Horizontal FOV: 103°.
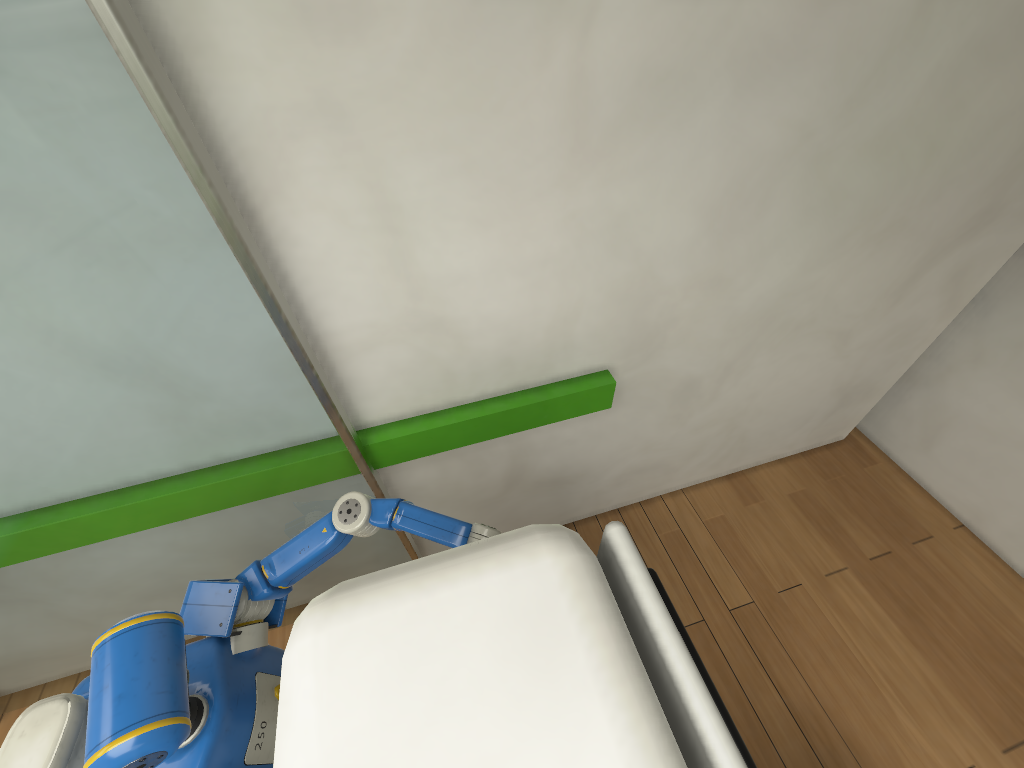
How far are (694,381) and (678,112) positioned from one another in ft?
3.228

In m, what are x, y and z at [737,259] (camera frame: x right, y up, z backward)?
(0.662, 0.366, -1.206)

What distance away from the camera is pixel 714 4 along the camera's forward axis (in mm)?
749

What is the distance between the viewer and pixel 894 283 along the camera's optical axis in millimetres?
1512

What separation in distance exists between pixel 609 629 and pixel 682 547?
1993mm

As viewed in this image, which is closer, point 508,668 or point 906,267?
point 508,668

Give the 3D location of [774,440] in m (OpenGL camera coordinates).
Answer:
(1.408, -0.303, -2.203)

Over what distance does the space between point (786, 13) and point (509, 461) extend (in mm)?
1416

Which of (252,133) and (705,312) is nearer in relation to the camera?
(252,133)

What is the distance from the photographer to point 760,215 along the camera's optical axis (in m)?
1.117

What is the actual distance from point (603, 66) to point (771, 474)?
2.328 meters

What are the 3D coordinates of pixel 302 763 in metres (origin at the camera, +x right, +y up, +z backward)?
(-0.153, -0.278, -0.301)

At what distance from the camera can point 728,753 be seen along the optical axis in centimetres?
30.5

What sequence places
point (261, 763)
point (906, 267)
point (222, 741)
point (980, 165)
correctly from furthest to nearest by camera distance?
point (906, 267)
point (980, 165)
point (261, 763)
point (222, 741)

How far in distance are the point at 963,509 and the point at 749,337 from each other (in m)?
1.745

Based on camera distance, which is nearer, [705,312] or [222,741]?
[222,741]

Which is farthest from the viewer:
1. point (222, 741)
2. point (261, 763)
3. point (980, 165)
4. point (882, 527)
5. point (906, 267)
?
point (882, 527)

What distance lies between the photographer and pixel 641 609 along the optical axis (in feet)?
1.249

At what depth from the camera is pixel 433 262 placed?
37.17 inches

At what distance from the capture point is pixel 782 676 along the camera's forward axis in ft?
5.585

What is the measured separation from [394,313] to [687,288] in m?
0.852

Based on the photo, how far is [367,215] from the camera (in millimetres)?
833

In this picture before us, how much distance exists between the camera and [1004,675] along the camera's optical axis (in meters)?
1.673
